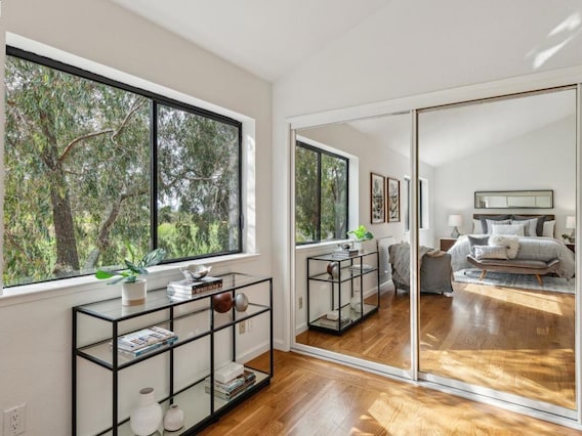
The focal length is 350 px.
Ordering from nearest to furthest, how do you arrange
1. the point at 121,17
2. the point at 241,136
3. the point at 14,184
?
the point at 14,184 < the point at 121,17 < the point at 241,136

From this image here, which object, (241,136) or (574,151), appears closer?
(574,151)

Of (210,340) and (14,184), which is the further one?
(210,340)

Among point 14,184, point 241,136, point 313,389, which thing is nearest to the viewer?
point 14,184

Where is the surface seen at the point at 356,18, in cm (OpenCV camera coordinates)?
(50, -153, 272)

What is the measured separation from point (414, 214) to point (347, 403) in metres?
1.40

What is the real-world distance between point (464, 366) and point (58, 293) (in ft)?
8.42

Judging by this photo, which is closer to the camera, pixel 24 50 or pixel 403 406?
pixel 24 50

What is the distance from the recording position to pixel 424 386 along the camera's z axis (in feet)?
8.34

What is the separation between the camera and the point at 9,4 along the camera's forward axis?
152 cm

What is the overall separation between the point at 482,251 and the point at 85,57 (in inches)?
108

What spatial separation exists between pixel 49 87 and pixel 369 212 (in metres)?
2.28

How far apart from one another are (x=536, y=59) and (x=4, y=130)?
2.91 m

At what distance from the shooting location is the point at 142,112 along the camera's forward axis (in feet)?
7.42

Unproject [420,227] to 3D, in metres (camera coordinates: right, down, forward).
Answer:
(0.96, 0.07, 2.65)

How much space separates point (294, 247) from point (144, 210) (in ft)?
4.57

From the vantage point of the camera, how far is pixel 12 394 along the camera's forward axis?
5.00ft

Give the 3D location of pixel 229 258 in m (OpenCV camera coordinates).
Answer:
(-0.49, 0.32, 2.73)

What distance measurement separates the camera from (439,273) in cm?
264

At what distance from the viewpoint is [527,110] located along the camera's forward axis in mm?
2296

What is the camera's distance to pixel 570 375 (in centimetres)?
219

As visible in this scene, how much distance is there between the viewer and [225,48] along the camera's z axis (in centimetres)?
258

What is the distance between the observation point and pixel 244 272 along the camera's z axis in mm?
2888
